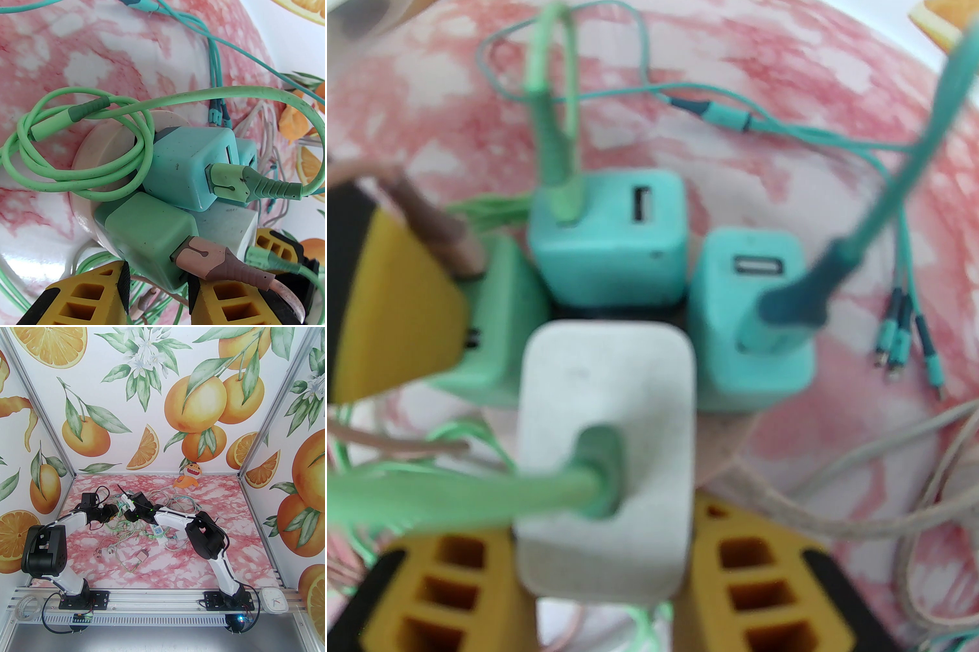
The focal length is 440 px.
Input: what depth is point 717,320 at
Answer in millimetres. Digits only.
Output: 92
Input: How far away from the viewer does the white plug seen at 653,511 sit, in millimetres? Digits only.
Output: 71
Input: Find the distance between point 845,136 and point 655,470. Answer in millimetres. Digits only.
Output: 210
